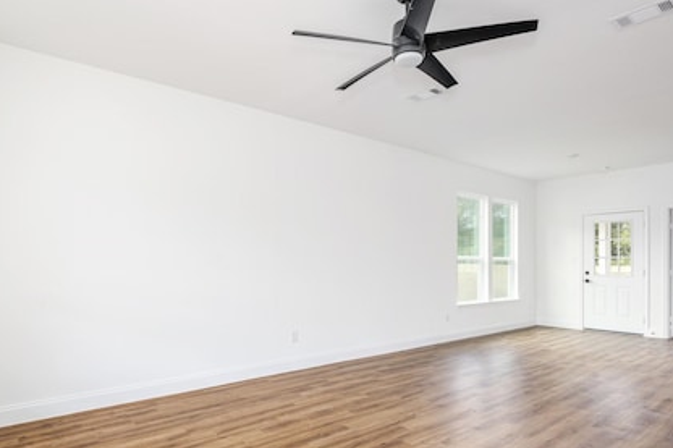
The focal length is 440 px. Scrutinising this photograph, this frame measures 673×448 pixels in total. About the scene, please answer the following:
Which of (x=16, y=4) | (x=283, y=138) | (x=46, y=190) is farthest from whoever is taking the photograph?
(x=283, y=138)

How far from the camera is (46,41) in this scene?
10.7 feet

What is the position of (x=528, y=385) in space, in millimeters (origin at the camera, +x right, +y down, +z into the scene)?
(1854, 1579, 4115)

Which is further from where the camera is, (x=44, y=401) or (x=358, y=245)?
(x=358, y=245)

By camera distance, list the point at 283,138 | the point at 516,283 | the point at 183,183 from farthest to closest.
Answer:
the point at 516,283, the point at 283,138, the point at 183,183

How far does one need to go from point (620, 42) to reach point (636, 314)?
5493mm

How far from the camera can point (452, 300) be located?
657 centimetres

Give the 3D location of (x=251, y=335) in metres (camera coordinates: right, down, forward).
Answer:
(-0.87, 1.15, 4.36)

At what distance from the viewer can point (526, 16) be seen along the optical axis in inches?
114

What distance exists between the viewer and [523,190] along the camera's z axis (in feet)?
26.7

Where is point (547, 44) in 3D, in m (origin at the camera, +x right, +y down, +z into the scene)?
(1.49, -1.25, 3.24)

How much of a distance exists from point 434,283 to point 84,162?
462 cm

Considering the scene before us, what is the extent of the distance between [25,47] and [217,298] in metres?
2.45

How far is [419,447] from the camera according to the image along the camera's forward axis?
2.70m

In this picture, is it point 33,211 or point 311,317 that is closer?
point 33,211

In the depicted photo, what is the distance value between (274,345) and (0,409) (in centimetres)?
232

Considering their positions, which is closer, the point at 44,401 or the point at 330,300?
the point at 44,401

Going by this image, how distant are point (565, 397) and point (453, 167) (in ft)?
12.8

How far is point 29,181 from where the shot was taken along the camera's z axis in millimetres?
3288

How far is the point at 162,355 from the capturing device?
149 inches

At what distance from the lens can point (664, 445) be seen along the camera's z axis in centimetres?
275

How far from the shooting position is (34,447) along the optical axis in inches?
105

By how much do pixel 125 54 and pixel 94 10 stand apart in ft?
1.81
